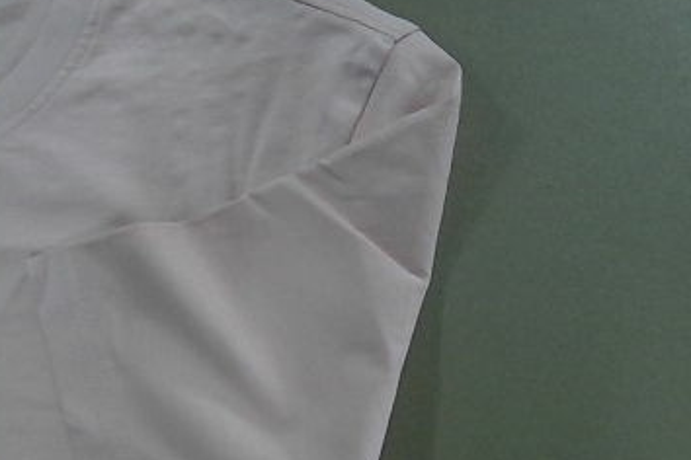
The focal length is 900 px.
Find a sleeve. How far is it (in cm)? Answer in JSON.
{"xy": [227, 345], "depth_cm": 31.9}
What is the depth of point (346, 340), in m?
0.312
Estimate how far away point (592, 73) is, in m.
0.312
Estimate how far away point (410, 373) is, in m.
0.306
